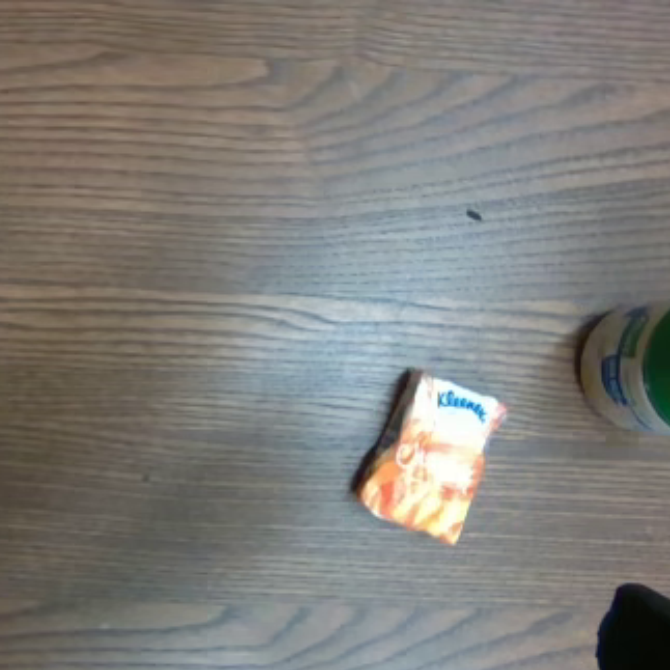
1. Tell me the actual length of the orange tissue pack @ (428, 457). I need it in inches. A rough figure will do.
Roughly 3 inches at its longest.
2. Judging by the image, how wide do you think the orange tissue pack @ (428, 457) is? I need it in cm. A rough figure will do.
It measures about 5 centimetres.
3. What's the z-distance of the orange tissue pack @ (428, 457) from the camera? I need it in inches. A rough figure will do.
Looks like 13 inches.
